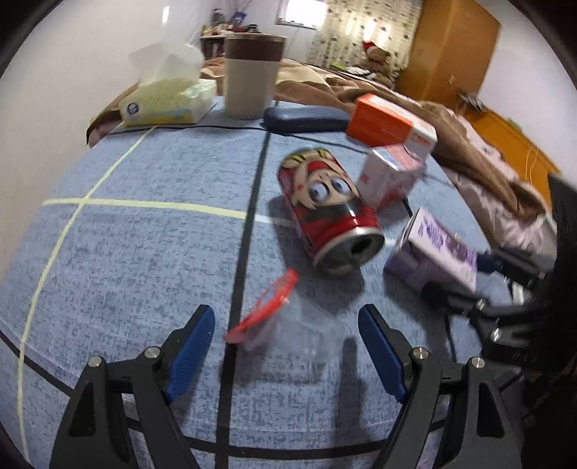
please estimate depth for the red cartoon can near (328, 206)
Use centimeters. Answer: about 12.1 cm
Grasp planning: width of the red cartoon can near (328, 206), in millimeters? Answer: about 44 mm
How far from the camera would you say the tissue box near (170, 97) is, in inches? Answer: about 8.4 in
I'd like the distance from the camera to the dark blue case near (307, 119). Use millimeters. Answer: about 262 mm
